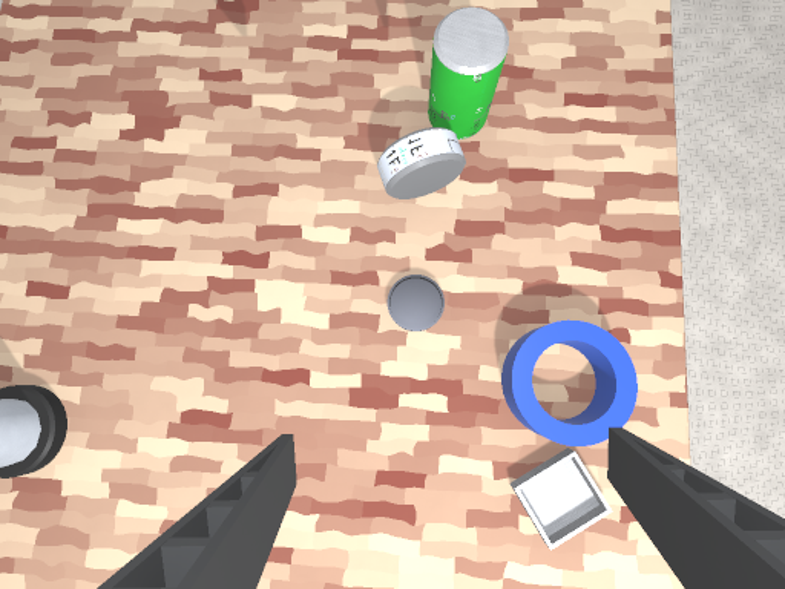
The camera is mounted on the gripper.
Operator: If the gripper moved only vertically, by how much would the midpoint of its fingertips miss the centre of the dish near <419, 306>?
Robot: 97 millimetres
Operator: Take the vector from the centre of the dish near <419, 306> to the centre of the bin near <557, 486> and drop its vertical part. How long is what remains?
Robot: 232 millimetres
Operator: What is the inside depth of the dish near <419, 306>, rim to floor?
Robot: 8 millimetres
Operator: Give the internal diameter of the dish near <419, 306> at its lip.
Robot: 55 millimetres
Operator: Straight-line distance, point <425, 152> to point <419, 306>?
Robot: 154 millimetres
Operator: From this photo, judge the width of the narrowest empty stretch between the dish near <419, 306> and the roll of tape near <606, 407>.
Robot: 77 millimetres
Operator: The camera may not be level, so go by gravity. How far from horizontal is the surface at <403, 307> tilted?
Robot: 0 deg
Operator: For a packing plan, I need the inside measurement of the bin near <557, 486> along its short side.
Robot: 54 millimetres
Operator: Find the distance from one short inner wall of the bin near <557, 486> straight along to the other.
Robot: 61 millimetres
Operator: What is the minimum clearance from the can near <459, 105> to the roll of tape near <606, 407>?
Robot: 220 millimetres
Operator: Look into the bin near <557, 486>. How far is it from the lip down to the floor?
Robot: 17 millimetres
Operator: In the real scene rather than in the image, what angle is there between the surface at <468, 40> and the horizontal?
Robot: 0 deg
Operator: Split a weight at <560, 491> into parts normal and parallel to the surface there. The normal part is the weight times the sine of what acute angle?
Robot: 90 deg
